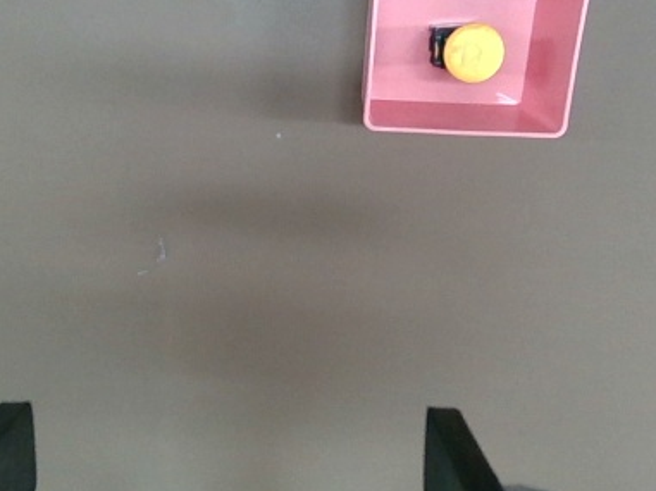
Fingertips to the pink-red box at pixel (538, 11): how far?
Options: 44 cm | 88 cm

44 cm

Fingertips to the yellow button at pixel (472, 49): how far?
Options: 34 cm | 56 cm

34 cm

